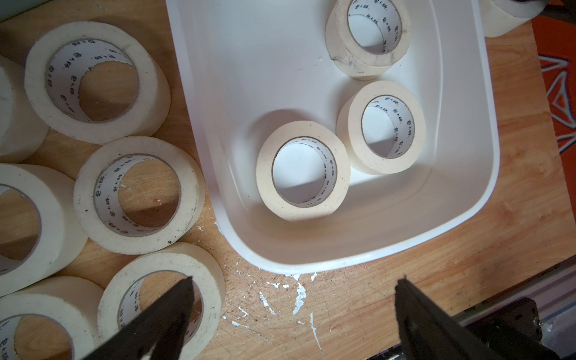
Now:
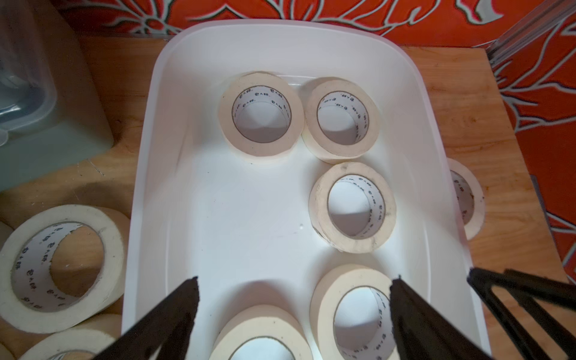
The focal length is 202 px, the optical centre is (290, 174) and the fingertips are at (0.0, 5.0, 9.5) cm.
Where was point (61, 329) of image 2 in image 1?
[117, 137]
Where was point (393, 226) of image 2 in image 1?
[409, 43]
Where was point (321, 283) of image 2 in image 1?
[344, 105]
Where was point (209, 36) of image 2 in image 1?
out of view
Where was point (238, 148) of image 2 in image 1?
out of view
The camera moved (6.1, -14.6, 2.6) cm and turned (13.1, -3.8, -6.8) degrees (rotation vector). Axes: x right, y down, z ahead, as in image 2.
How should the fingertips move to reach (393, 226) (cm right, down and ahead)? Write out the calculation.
Match in image 1: (409, 43)
Lens distortion: small, but non-square pixels can throw off triangulation
Estimated depth ≈ 26.8 cm
Right of the camera ≈ 13.7 cm
Down from the camera ≈ 6.5 cm
Offset = (right, down, depth) - fingertips = (13.7, 6.5, 26.8) - (0.0, 5.0, 9.5) = (13.7, 1.5, 17.3) cm
Between the fingers? no
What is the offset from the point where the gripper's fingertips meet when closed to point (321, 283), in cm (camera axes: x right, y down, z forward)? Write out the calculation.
Match in image 1: (344, 105)
Lens distortion: small, but non-square pixels can throw off triangulation
Estimated depth ≈ 26.1 cm
Right of the camera ≈ 4.0 cm
Down from the camera ≈ 13.1 cm
Offset = (right, down, depth) - fingertips = (4.0, 13.1, 26.1) - (0.0, 5.0, 9.5) = (4.0, 8.1, 16.6) cm
Between the fingers? no
